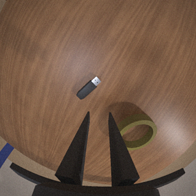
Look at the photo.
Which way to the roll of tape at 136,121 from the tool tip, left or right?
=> My answer: right.
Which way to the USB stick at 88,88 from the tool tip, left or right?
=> My answer: left.
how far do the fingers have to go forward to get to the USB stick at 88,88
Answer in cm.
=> Close to 5.4 cm.
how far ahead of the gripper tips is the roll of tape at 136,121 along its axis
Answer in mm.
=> Around 36 mm to go.
